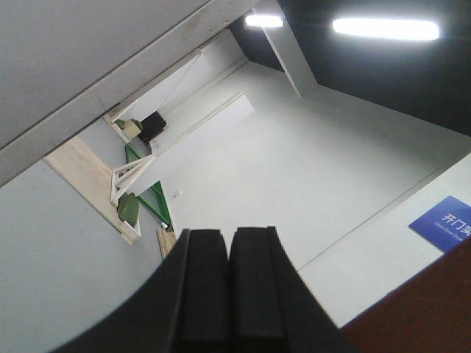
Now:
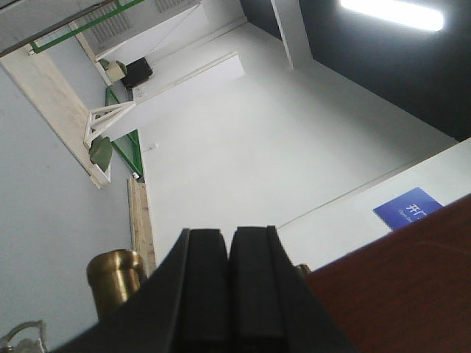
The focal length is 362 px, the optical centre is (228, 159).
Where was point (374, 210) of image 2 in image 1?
[410, 226]
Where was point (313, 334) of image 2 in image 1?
on the gripper
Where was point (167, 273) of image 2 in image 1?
on the gripper
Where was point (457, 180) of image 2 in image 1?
out of view
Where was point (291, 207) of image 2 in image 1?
[323, 235]
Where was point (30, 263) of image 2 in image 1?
[75, 332]
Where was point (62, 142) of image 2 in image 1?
[90, 205]
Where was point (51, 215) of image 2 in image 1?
[90, 280]
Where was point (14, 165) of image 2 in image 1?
[49, 236]
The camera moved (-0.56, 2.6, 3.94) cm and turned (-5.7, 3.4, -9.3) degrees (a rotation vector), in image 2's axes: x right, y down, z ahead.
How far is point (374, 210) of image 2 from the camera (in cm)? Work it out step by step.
Same point in image 1: (410, 226)
Lens distortion: small
With the camera's turn undone = (410, 226) rotated by (5.7, -3.4, 9.3) degrees = (371, 214)
Parallax in y = 214 - 210 = 4 px, too small to triangulate
Depth ≈ 222.4 cm
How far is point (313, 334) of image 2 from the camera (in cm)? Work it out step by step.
Same point in image 1: it moves with the camera, so can't triangulate
Depth ≈ 7.1 cm
